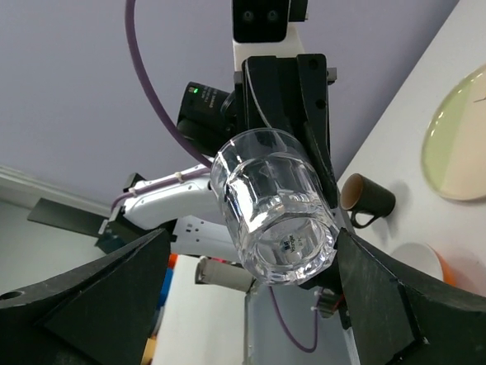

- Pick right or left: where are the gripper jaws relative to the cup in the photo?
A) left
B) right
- A)
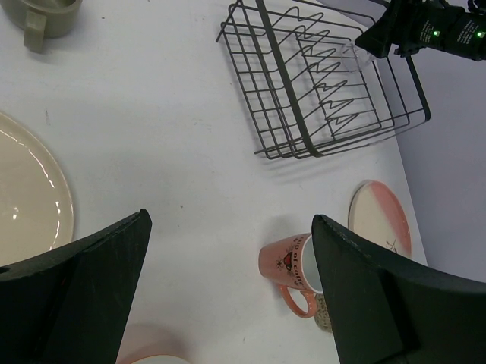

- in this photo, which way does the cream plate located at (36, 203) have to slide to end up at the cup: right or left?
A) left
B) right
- B)
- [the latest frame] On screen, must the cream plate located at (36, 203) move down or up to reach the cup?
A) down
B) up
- A)
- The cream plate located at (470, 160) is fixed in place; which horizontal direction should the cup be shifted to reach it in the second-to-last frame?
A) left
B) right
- B)
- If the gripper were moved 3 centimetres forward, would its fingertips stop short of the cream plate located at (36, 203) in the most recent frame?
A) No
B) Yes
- B)
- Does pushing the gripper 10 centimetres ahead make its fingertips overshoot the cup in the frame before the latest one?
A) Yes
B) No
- B)
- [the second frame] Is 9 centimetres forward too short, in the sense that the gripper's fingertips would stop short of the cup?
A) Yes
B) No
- B)
